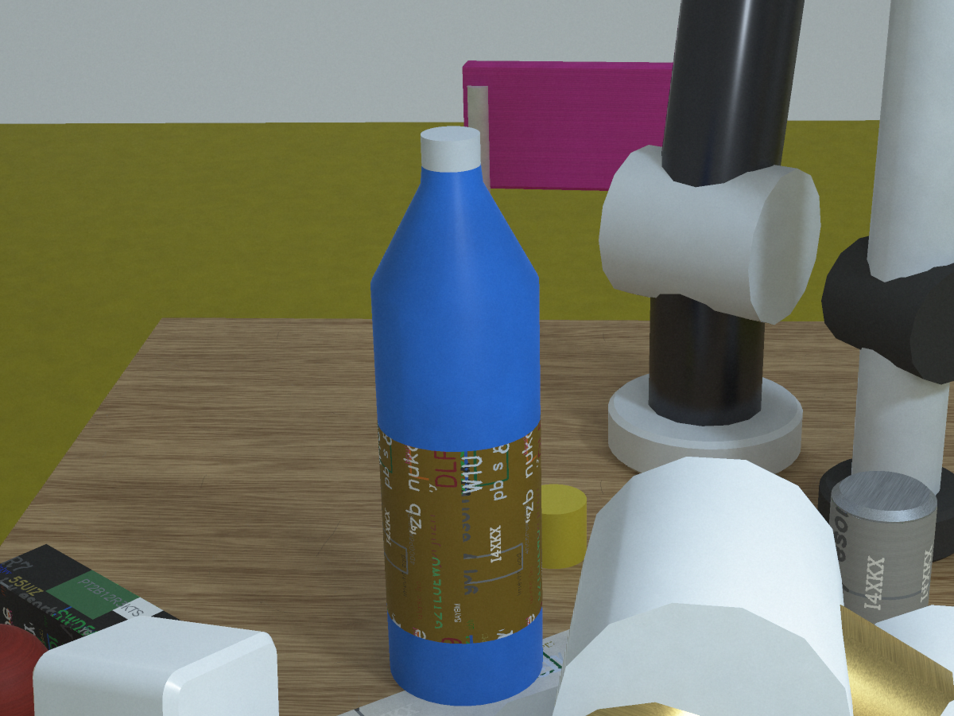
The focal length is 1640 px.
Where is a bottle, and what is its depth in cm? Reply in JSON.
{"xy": [459, 437], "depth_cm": 83.9}
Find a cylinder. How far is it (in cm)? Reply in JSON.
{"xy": [563, 526], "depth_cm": 102.8}
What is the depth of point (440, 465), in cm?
84.6
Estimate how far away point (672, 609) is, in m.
0.446
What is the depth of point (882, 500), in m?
0.827
